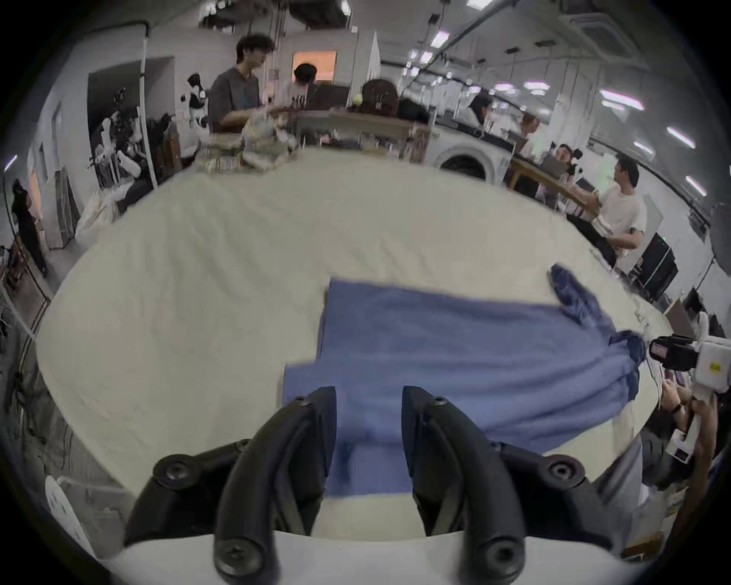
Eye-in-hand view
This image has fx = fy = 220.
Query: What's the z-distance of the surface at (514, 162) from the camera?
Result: The surface at (514, 162) has a depth from the camera of 103.9cm.
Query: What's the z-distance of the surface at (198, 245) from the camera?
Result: The surface at (198, 245) has a depth from the camera of 28.3cm.
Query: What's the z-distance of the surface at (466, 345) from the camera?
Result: The surface at (466, 345) has a depth from the camera of 23.2cm.
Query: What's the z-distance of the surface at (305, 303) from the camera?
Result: The surface at (305, 303) has a depth from the camera of 24.6cm.
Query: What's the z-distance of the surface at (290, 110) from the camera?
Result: The surface at (290, 110) has a depth from the camera of 93.6cm.
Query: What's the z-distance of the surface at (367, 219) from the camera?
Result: The surface at (367, 219) has a depth from the camera of 39.2cm.
